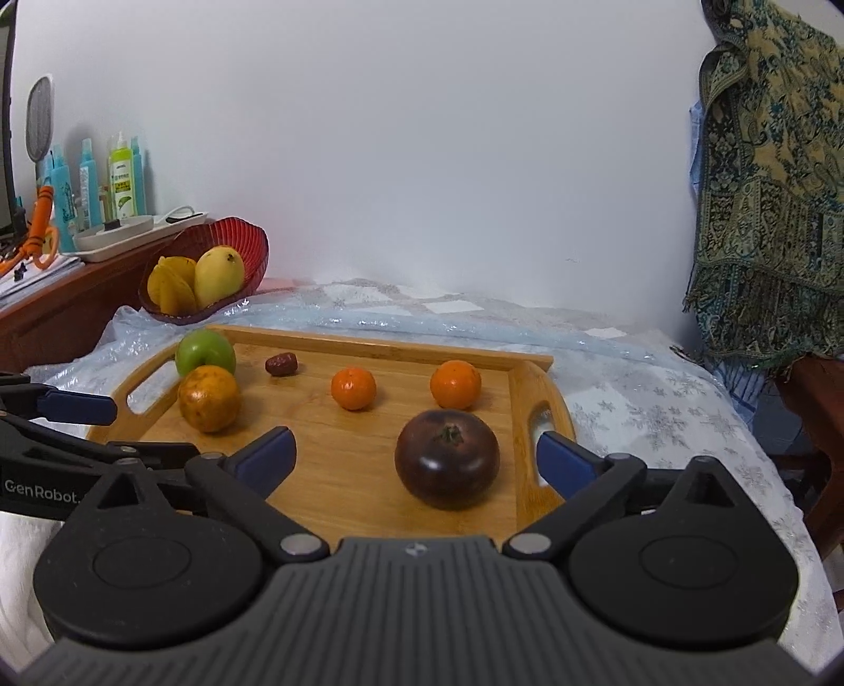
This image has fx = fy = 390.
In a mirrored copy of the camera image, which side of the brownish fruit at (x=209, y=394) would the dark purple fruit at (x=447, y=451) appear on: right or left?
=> left
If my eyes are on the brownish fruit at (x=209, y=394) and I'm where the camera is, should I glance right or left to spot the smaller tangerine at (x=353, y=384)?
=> right
